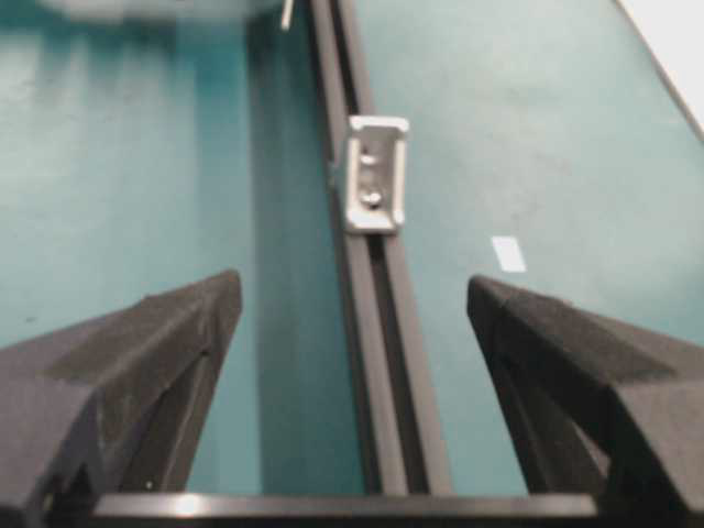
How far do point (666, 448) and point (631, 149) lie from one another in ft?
0.987

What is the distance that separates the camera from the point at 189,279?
0.255 meters

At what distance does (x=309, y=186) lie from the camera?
296 millimetres

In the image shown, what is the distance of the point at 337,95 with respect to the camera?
0.282 metres

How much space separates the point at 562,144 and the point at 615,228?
5.5cm

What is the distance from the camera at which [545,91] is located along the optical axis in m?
0.374

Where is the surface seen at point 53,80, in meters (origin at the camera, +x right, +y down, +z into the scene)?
(-0.127, -0.079, 0.308)

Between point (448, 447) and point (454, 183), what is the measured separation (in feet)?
0.423

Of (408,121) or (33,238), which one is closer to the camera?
(33,238)

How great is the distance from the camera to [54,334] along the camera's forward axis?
0.395ft

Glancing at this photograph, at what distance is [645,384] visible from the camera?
0.298ft

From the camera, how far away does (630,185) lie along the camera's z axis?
337 millimetres

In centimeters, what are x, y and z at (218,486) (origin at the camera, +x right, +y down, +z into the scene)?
(-3.6, 6.8, 20.9)

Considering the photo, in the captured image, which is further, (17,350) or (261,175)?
(261,175)

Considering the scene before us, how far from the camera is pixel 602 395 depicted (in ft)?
0.303

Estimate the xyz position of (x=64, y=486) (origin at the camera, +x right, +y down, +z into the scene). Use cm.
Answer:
(-3.7, 3.1, 9.4)

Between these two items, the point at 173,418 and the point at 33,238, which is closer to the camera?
the point at 173,418

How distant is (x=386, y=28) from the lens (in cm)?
38.6

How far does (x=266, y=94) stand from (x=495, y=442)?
189 mm

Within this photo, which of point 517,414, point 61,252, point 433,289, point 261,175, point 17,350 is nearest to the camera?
point 17,350

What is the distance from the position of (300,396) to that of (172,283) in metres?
0.063

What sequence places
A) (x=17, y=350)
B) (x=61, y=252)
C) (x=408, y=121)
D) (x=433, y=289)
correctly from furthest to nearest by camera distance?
(x=408, y=121), (x=433, y=289), (x=61, y=252), (x=17, y=350)

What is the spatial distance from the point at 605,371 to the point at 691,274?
24.0 cm
